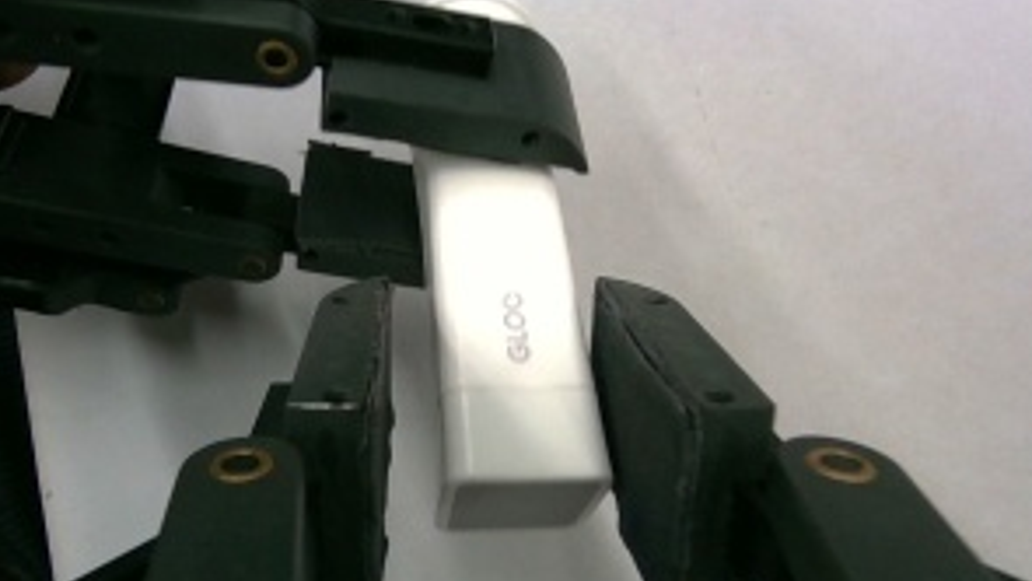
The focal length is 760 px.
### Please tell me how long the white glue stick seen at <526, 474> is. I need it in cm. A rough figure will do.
5

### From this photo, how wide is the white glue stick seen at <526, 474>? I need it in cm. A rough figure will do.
2

